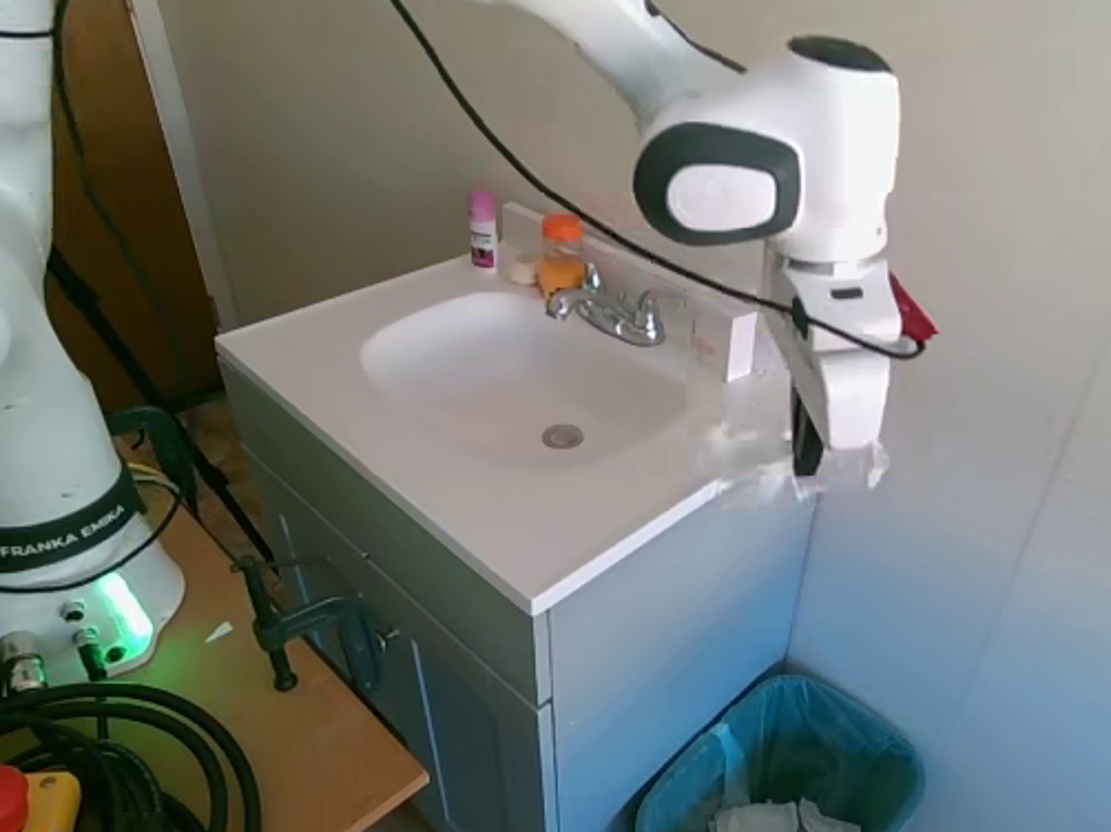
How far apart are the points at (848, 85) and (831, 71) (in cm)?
1.4
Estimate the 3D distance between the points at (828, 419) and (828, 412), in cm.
0.5
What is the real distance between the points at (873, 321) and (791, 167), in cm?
11.5
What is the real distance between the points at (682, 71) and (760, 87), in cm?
10.8
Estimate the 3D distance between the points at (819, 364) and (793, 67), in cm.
18.9
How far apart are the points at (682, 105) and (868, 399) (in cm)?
23.3
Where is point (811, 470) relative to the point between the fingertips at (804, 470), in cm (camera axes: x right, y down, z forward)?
0.4, 0.0, -1.1
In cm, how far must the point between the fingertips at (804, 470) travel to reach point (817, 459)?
2.4
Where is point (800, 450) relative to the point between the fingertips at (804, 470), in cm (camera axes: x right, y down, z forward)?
-0.9, -1.8, -3.1
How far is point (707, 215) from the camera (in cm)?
56.9
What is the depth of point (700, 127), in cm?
54.8
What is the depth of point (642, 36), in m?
0.622
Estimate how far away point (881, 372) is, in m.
0.592
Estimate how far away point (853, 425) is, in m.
0.607
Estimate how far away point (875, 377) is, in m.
0.592
